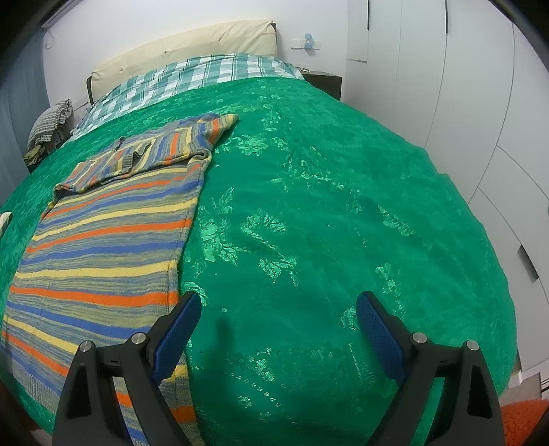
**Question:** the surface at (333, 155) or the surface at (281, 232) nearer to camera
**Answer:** The surface at (281, 232).

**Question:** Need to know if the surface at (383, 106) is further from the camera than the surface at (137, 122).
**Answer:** Yes.

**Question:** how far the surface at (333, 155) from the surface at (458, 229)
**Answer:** 188 mm.

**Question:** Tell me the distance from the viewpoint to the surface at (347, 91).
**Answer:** 1564 mm.

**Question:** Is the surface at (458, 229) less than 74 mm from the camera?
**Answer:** No.

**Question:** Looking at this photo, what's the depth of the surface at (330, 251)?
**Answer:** 169 mm.

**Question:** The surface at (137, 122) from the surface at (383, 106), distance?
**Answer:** 1518 mm.

